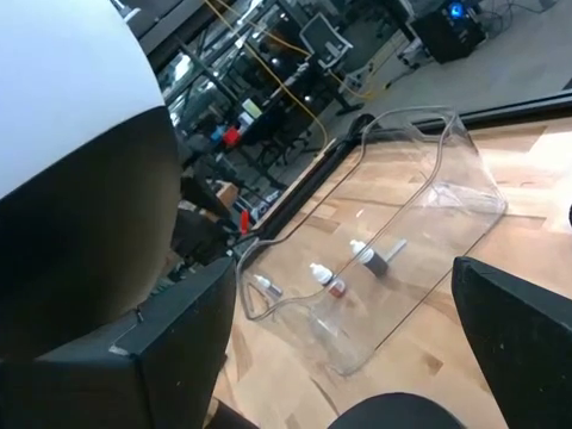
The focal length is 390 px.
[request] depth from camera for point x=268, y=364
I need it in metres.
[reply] 0.467 metres.
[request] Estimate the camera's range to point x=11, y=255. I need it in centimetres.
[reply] 10.3 centimetres.
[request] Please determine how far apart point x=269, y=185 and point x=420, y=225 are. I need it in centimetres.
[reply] 418.3 centimetres.
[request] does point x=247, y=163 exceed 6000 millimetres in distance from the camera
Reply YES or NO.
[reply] NO.
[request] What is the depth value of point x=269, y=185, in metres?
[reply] 4.584 metres.
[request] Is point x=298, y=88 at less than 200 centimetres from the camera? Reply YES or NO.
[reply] NO.
